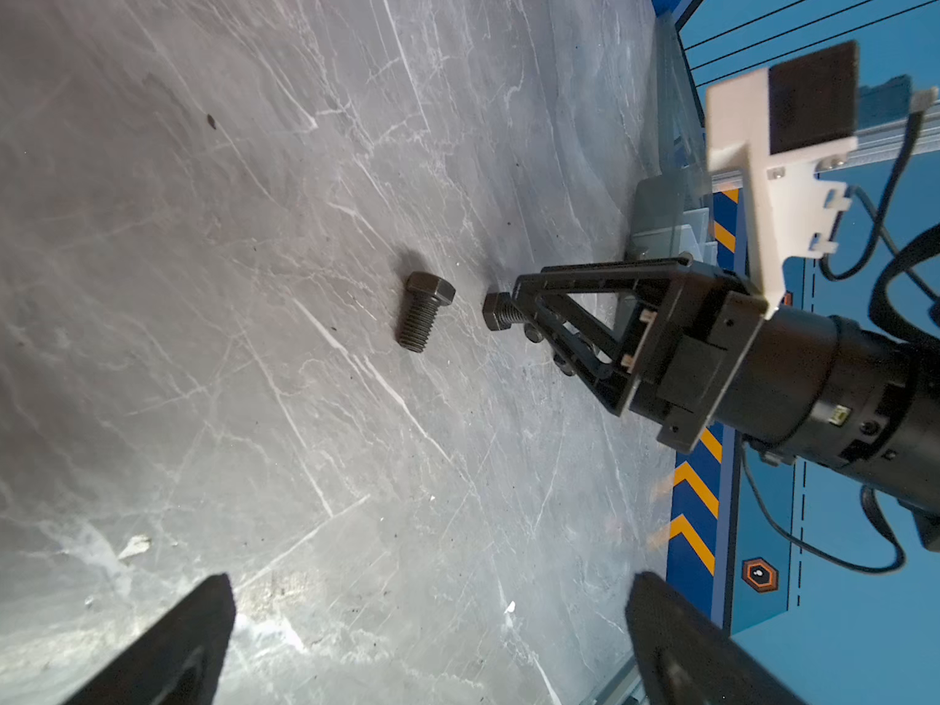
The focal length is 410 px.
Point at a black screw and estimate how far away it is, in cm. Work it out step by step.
Location: (433, 293)
Opposite edges: (399, 344), (437, 276)
Size in the image = sqrt((437 - 399)^2 + (344 - 276)^2) = 78 px
Actual size ≈ 3.5 cm
Distance = focal length * actual size / size in the image = 410 * 3.5 / 78 = 18.4 cm
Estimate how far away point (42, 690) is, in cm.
11.3
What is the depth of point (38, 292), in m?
0.11
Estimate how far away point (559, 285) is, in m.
0.21
